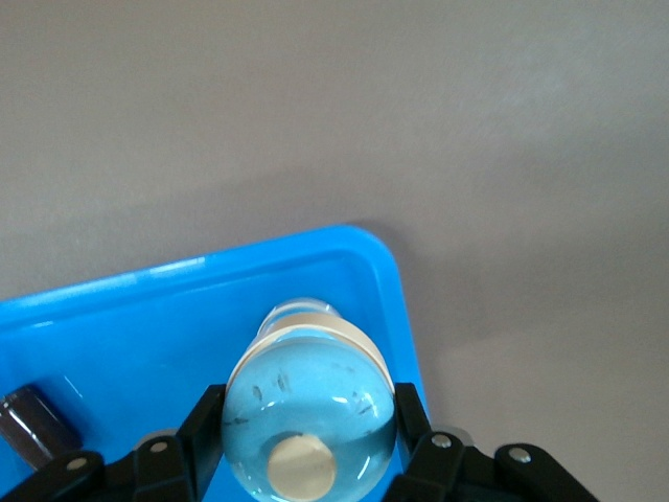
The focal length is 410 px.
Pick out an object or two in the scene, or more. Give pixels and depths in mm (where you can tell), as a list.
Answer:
- tray (157, 314): 282 mm
- clear-blue dome (314, 366)

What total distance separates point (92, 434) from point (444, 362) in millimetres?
265

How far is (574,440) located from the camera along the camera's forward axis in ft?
0.950

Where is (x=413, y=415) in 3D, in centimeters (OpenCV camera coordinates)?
(2.4, 5.2, 12.8)

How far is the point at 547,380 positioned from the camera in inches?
11.16

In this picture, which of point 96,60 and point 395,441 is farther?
point 96,60

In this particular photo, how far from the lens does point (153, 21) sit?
25.6cm

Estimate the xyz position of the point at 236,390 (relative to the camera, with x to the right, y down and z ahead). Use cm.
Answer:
(-3.1, 4.2, 12.4)

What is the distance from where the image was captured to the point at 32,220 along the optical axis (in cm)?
27.8

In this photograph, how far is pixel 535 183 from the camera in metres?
0.264

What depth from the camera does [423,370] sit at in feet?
0.937

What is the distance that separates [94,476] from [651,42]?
0.352m

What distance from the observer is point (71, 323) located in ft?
0.936

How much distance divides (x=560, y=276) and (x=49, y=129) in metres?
0.358

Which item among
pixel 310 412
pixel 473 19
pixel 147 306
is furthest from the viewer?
pixel 147 306

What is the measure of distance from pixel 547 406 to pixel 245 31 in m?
0.327

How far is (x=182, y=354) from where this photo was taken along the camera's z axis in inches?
11.28

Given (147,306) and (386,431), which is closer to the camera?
(386,431)
